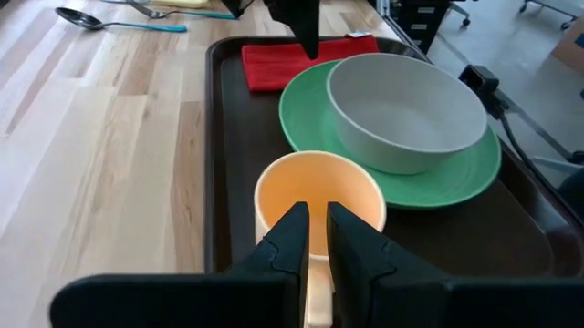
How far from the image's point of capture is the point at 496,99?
0.40m

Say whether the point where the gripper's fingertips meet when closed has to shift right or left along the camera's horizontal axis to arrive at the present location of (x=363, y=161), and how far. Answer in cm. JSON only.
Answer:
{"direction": "right", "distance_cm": 6.5}

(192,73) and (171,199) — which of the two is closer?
(171,199)

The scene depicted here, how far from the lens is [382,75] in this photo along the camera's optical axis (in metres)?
0.38

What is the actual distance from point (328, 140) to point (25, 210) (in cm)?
31.0

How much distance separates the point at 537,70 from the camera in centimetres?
239.7

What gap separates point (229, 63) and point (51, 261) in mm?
343

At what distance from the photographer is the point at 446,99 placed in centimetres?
35.7

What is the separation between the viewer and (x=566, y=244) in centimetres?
28.7

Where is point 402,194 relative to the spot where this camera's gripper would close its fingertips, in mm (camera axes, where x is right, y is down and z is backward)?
(102, 10, -195)

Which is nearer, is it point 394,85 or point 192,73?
point 394,85

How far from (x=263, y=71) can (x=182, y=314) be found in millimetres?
436

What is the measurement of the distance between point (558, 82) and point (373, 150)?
9.539ft

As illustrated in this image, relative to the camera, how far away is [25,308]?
0.714ft

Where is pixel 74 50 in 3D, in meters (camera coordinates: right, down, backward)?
(-0.342, -0.180, -0.453)

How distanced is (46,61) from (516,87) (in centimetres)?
272.3

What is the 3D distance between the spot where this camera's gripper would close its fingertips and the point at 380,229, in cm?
9.0

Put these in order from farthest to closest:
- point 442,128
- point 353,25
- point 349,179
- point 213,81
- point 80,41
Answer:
1. point 353,25
2. point 80,41
3. point 213,81
4. point 442,128
5. point 349,179

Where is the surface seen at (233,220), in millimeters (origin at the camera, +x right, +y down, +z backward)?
(-58, 52, -280)

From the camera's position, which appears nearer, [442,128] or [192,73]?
[442,128]

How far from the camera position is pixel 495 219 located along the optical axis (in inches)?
12.26

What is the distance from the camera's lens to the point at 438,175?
32.9 cm

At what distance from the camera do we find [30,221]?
0.26 m

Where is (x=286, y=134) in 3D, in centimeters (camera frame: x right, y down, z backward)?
(-0.7, -3.4, -31.0)

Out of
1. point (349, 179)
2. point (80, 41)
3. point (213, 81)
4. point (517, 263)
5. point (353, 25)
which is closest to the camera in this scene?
point (349, 179)

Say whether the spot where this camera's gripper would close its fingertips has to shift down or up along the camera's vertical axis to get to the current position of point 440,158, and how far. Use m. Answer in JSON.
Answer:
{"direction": "up", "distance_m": 0.027}

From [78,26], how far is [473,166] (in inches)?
25.42
